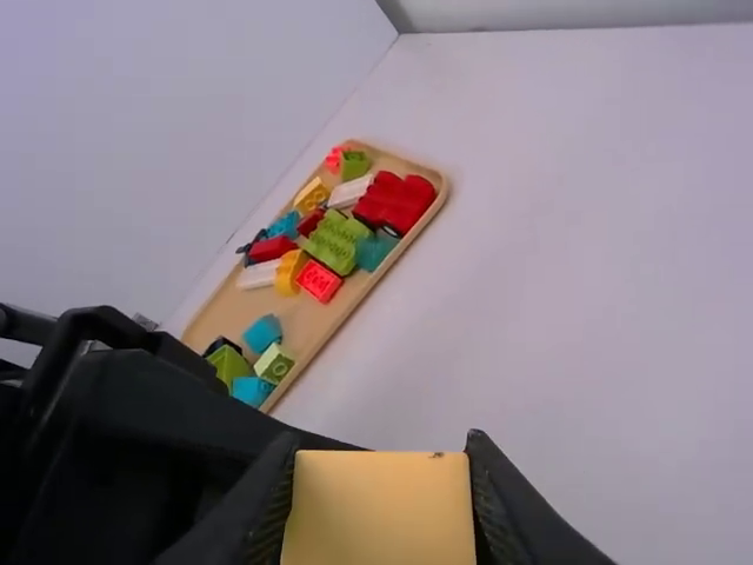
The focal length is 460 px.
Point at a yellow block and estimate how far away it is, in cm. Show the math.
Pixel: (367, 509)
Edge pixels: (292, 507), (471, 507)
Apparent size = 471 - 292 = 179 px
Physical size ≈ 3.1 cm
Depth = focal length × physical size / apparent size = 460 × 3.1 / 179 = 8.0 cm
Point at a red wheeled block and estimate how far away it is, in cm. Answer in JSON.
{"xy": [267, 250], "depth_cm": 57.4}
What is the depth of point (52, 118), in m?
0.571
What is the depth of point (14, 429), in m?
0.109
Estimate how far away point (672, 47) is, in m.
0.369
